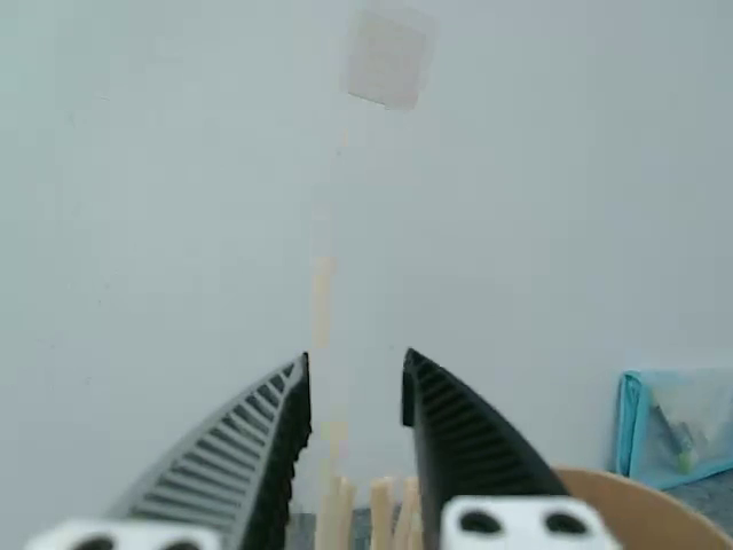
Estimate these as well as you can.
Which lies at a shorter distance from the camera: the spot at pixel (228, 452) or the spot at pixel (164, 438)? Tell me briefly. Looks like the spot at pixel (228, 452).
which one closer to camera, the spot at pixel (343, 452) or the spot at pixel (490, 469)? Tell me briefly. That's the spot at pixel (490, 469).
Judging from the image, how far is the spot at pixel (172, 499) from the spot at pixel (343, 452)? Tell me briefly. That's roughly 370 millimeters.
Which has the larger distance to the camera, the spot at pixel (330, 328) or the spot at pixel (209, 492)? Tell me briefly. The spot at pixel (330, 328) sits farther back.
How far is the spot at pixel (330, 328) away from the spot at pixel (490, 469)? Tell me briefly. About 311 millimeters, straight-line.
